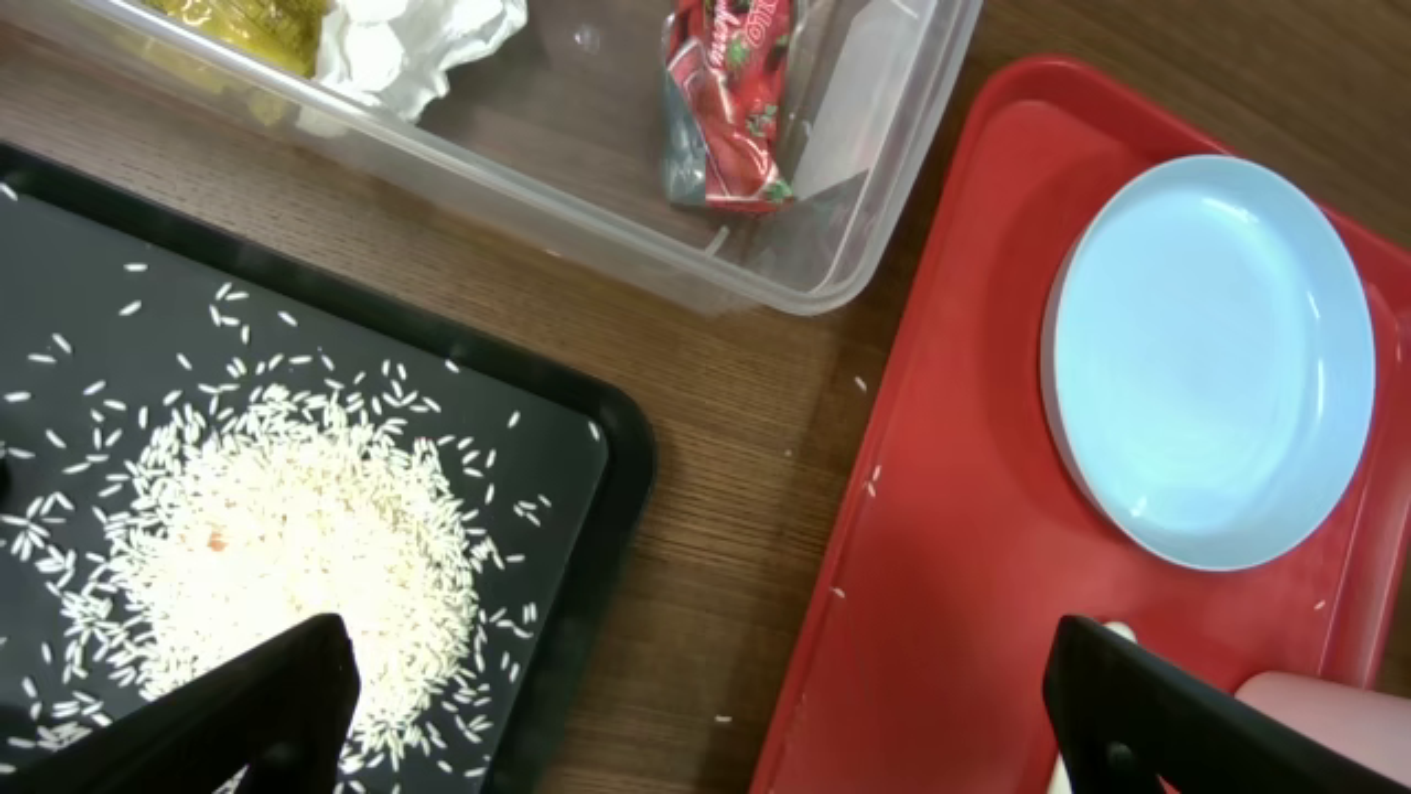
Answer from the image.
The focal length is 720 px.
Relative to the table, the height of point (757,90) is 27 mm.
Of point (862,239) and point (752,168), point (752,168) is lower.
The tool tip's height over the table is 172 mm.
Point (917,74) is 92 mm above the table.
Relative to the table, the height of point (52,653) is 0 mm.
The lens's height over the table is 265 mm.
